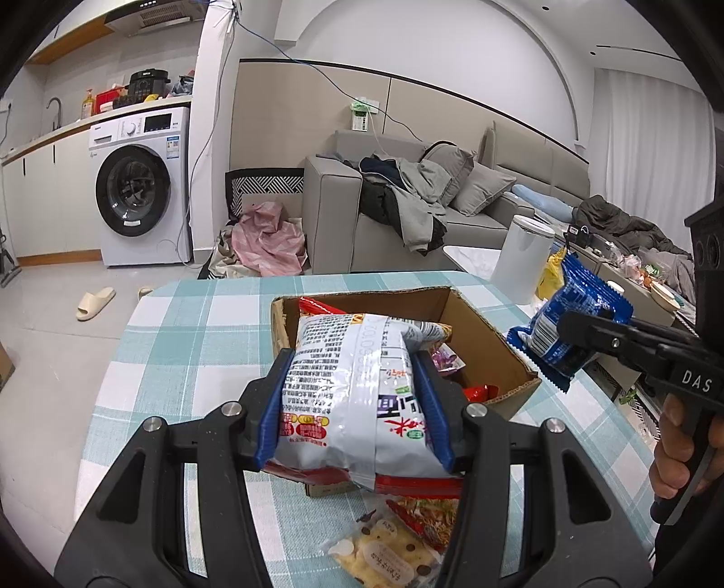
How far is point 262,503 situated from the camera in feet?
0.686

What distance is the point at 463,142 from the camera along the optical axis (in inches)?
111.23

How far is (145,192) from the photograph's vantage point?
1352mm

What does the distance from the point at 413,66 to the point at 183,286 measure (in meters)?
2.962

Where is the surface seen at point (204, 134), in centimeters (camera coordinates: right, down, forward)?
(-92.5, -92.2, 135.2)

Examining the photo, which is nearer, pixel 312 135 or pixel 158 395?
pixel 158 395

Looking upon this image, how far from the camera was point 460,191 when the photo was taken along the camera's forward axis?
2349 mm

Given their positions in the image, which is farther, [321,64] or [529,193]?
[529,193]

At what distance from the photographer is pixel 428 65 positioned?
2202 millimetres

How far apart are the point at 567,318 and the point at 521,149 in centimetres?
381.6

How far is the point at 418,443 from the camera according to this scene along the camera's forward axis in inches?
2.82

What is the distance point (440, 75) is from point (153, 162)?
9.325ft

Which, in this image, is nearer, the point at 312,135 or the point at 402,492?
the point at 402,492

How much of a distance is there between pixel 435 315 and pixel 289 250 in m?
1.705

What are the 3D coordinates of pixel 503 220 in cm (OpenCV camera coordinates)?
(137.9, -58.4, 226.3)

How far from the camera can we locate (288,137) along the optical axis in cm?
224.8

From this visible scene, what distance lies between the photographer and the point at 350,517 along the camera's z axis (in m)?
0.210

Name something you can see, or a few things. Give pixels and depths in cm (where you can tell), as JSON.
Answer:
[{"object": "red packet", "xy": [407, 481], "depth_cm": 7.0}, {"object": "silver snack bag", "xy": [357, 388], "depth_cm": 8.7}, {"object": "biscuit packet", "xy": [385, 554]}, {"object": "cardboard box", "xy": [489, 329], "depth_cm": 32.2}]
